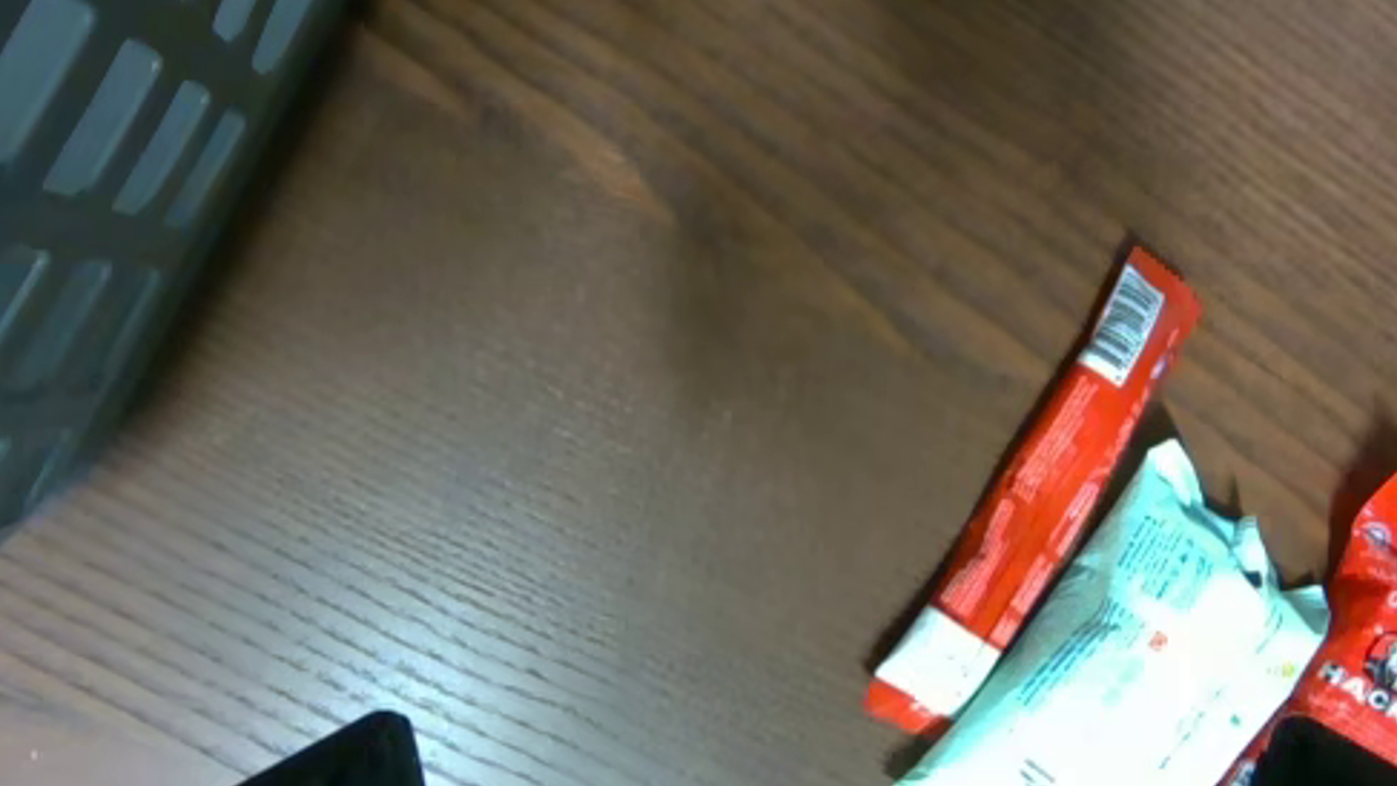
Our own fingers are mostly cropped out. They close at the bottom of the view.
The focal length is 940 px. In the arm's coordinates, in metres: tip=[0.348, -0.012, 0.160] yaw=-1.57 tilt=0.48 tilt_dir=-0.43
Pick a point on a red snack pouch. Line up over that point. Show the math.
Red snack pouch: pixel (1036, 509)
Spot straight below the gripper: (695, 546)
Gap right in the image ~ 0.096 m
Gap up in the image ~ 0.012 m
Image right, in the arm's axes = (cos(yaw), sin(yaw)) = (cos(-1.57), sin(-1.57)) = (0.001, -1.000)
Image up, in the arm's axes = (-sin(yaw), cos(yaw)) = (1.000, 0.001)
Move = gap right * image right + gap up * image up = 0.096 * (0.001, -1.000) + 0.012 * (1.000, 0.001) = (0.012, -0.096) m
Goal = tip + move = (0.348, -0.012) + (0.012, -0.096) = (0.360, -0.108) m
Distance to move = sqrt(0.012**2 + (-0.096)**2) = 0.097 m
Lined up already (within 0.02 m)? 0.097 >= 0.02, so no
